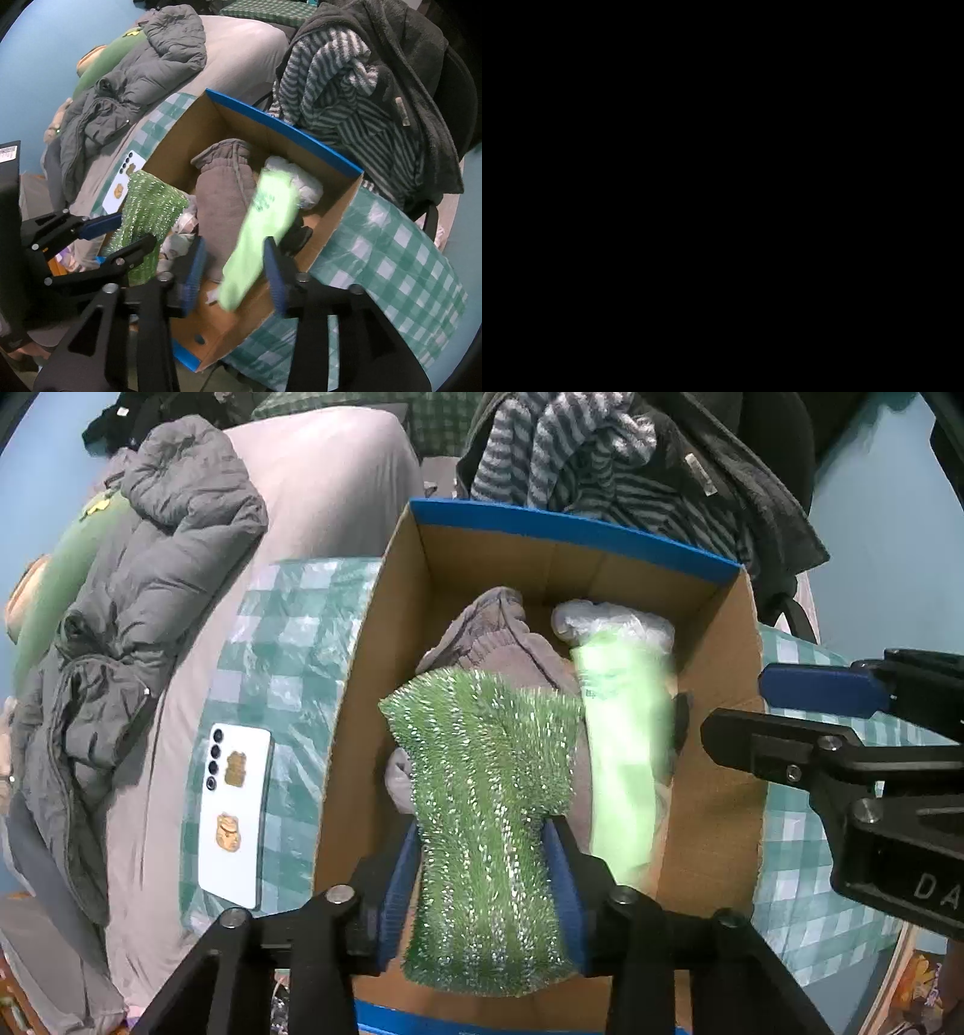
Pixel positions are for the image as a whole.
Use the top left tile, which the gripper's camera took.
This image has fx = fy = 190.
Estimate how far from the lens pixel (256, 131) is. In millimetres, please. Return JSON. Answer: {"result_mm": 248}
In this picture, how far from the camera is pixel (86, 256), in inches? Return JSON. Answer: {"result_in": 28.8}
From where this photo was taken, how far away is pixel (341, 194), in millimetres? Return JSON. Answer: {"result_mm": 204}
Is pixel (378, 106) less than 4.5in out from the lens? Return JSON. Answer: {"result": false}
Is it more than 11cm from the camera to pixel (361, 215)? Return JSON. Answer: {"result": true}
